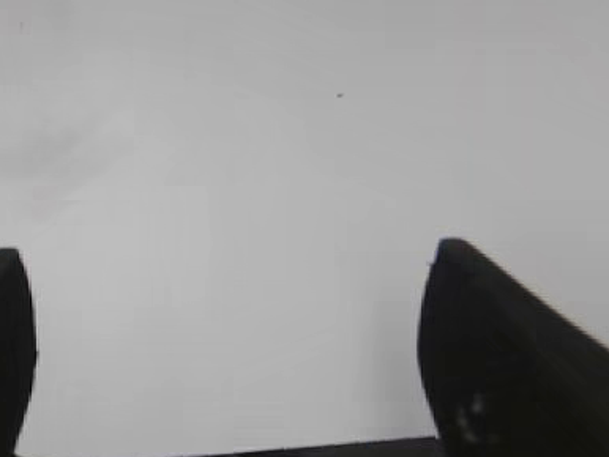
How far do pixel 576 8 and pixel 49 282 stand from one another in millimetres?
259

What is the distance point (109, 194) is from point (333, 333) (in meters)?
0.115

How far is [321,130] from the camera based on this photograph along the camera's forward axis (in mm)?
339

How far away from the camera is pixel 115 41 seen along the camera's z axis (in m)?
0.344

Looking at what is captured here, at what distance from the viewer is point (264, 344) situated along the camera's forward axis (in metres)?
0.337

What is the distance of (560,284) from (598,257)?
0.019 m

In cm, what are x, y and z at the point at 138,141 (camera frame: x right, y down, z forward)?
(-7.5, -3.9, 34.1)

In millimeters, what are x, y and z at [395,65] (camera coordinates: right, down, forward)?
(40, -72, 339)

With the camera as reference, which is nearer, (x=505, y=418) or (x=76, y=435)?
(x=505, y=418)

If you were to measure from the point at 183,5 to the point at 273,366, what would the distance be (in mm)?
165

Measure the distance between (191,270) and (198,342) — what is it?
0.031 metres

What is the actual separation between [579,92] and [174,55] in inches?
6.92

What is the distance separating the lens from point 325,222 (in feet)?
1.107

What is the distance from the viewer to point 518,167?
33.6 centimetres

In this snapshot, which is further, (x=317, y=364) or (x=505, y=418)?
(x=317, y=364)

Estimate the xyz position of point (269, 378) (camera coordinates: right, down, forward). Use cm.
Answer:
(-1.5, 6.3, 33.6)

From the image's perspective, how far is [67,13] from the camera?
34.5 centimetres

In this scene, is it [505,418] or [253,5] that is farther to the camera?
[253,5]

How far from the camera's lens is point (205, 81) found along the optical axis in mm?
341

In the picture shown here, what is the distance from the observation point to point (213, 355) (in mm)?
337

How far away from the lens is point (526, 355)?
0.302 ft
